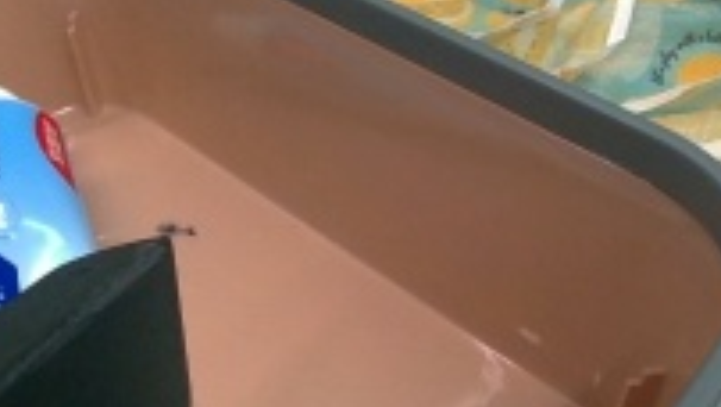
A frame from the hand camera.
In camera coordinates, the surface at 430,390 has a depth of 0.213 metres.
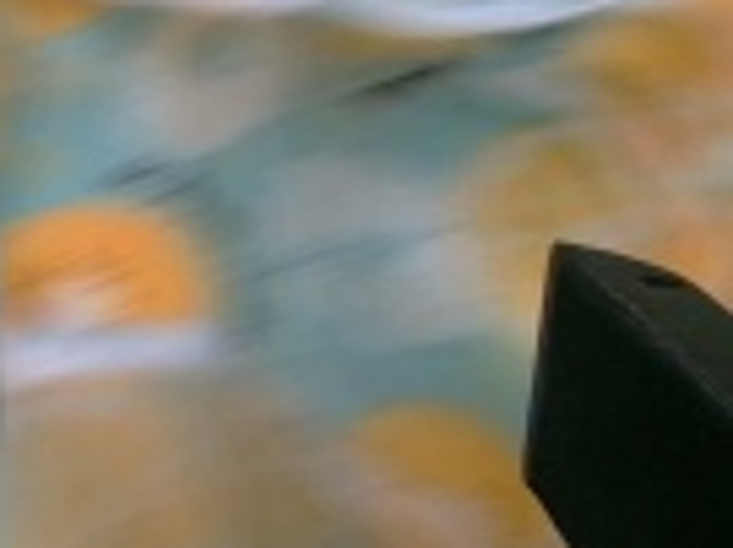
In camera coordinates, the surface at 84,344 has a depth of 0.202 metres.
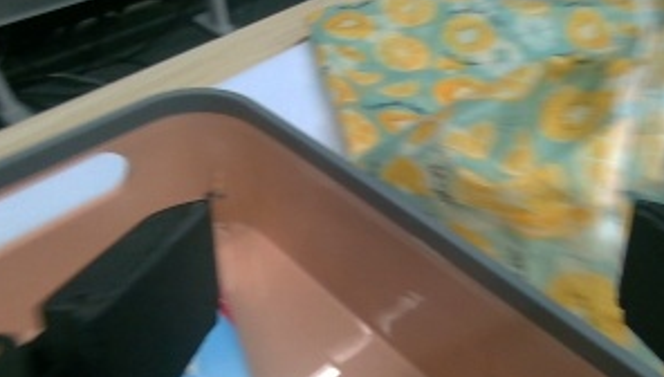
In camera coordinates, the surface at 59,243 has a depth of 0.235 metres.
